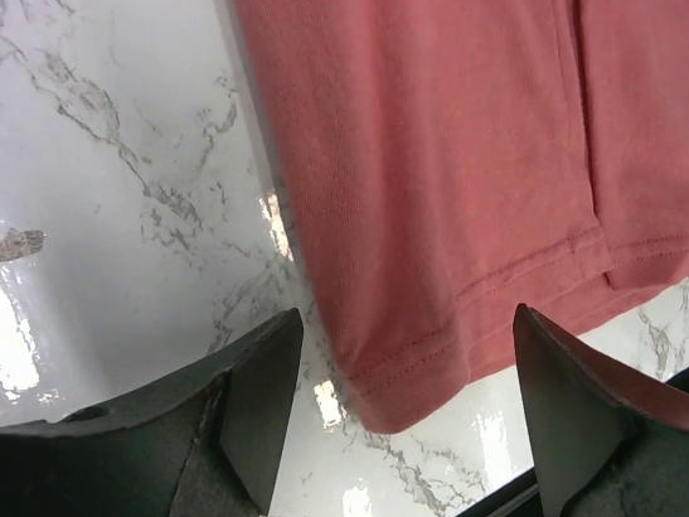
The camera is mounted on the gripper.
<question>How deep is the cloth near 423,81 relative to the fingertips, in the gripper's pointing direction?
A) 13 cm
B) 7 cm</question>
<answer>B) 7 cm</answer>
